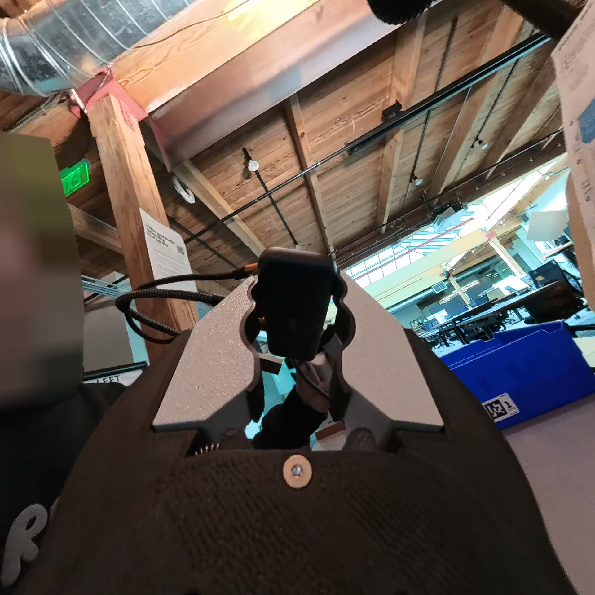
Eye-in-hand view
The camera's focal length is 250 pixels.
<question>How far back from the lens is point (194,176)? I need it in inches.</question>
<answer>roughly 99.5 inches</answer>
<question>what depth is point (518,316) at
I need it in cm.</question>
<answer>roughly 350.8 centimeters</answer>
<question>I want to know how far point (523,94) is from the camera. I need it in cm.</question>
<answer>roughly 394.4 centimeters</answer>
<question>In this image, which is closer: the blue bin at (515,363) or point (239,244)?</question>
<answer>the blue bin at (515,363)</answer>
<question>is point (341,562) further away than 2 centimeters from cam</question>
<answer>yes</answer>
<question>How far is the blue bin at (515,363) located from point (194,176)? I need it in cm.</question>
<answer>roughly 287.5 centimeters</answer>
